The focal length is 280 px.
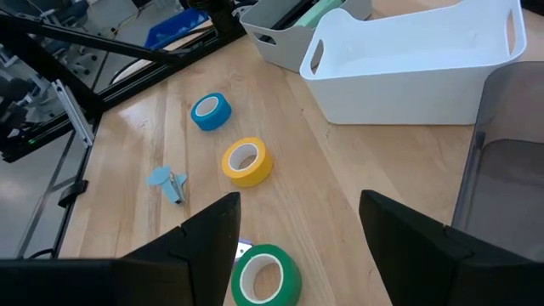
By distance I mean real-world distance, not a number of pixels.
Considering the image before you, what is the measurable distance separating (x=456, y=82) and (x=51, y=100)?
3.735m

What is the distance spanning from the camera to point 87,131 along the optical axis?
1.928ft

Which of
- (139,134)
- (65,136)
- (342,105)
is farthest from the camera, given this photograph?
(65,136)

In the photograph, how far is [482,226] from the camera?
0.730ft

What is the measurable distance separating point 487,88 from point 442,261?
0.204 metres

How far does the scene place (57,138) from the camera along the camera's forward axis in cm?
72.4

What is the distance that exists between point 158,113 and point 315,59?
35.1cm

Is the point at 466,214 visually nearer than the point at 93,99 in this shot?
Yes

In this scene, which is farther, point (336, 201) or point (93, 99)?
point (93, 99)

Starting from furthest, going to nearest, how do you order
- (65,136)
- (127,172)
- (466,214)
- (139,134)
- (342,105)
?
(65,136)
(139,134)
(127,172)
(342,105)
(466,214)

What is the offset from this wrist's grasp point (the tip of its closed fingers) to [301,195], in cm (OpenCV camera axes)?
(2.0, 2.7, 19.8)

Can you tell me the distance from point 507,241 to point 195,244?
0.251 metres

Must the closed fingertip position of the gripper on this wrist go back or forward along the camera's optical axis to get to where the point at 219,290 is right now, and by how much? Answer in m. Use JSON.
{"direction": "back", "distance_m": 0.030}

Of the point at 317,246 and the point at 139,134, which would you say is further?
the point at 139,134

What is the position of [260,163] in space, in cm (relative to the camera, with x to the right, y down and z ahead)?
(-1.6, 1.0, 32.9)

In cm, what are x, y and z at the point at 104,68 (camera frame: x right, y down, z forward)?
(-205.8, -104.9, 331.7)

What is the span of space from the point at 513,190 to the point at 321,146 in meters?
0.184

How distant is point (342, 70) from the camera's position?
0.384m

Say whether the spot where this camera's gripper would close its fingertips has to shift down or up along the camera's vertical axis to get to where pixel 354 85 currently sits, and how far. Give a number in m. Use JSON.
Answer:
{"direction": "up", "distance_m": 0.089}

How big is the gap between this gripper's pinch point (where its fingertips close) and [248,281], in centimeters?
18.2

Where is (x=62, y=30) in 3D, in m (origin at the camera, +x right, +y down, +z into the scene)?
(-0.401, -0.237, 0.518)

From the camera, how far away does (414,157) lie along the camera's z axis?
0.926ft

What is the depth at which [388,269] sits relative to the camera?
85 mm

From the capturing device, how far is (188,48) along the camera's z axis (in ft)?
2.056

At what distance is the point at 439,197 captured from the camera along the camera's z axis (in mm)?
250

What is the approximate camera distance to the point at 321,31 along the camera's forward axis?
34.7cm

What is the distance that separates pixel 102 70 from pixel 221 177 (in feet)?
12.192
